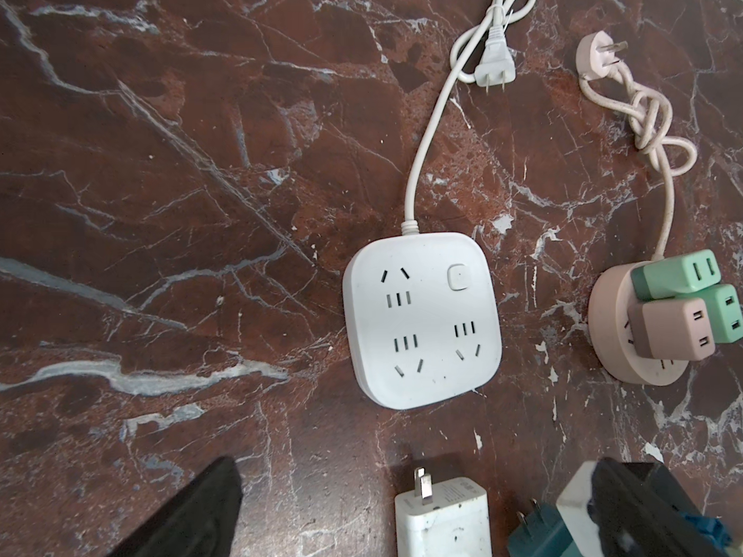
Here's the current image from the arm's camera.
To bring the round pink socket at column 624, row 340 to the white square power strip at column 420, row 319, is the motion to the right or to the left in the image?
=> Left
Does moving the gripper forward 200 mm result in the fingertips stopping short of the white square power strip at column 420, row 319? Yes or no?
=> No
